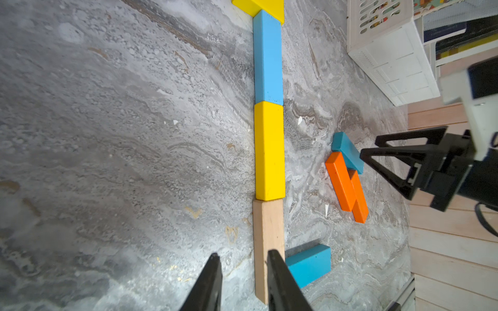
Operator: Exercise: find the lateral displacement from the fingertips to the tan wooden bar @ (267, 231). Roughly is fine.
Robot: Looks like 2 cm right.
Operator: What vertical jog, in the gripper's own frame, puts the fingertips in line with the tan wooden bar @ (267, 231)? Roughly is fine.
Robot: You'd move 4 cm down.
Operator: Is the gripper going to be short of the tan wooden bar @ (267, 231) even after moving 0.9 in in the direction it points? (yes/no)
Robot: yes
